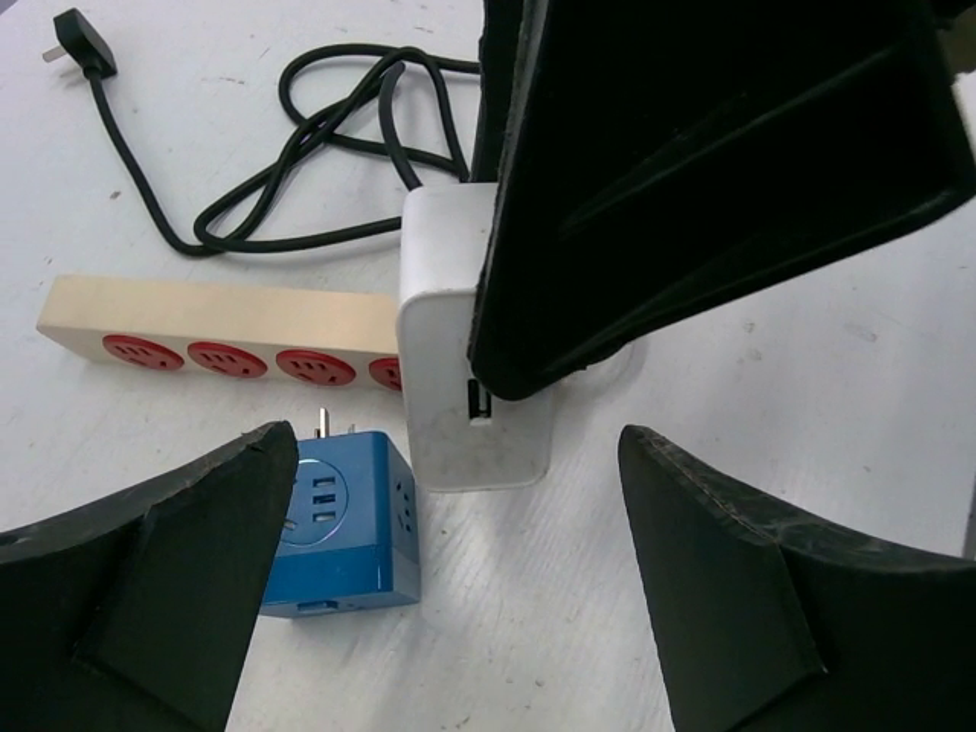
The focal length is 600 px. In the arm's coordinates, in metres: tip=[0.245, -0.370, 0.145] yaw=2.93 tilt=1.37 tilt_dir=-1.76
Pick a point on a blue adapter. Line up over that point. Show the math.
Blue adapter: pixel (346, 555)
Going straight down, the gripper lands at: (455, 439)
Offset right in the image ≈ -0.045 m
Offset up in the image ≈ -0.016 m
Image right, in the arm's axes = (cos(yaw), sin(yaw)) = (cos(2.93), sin(2.93)) = (-0.978, 0.210)
Image up, in the arm's axes = (-sin(yaw), cos(yaw)) = (-0.210, -0.978)
Move = offset right * image right + offset up * image up = -0.045 * (-0.978, 0.210) + (-0.016) * (-0.210, -0.978) = (0.047, 0.006) m
New position = tip + move = (0.245, -0.370) + (0.047, 0.006) = (0.292, -0.364) m
Length of the move = sqrt(0.047^2 + 0.006^2) = 0.047 m
Lined up already (within 0.02 m)? 0.047 >= 0.02, so no
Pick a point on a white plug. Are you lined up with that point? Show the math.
White plug: pixel (476, 441)
Going straight down, the gripper lands at: (455, 439)
Offset right in the image ≈ 0.008 m
Offset up in the image ≈ -0.008 m
Image right, in the arm's axes = (cos(yaw), sin(yaw)) = (cos(2.93), sin(2.93)) = (-0.978, 0.210)
Image up, in the arm's axes = (-sin(yaw), cos(yaw)) = (-0.210, -0.978)
Move = offset right * image right + offset up * image up = 0.008 * (-0.978, 0.210) + (-0.008) * (-0.210, -0.978) = (-0.006, 0.010) m
New position = tip + move = (0.245, -0.370) + (-0.006, 0.010) = (0.239, -0.360) m
Length of the move = sqrt((-0.006)^2 + 0.010^2) = 0.012 m
Lined up (within 0.02 m)? 0.012 < 0.02, so yes
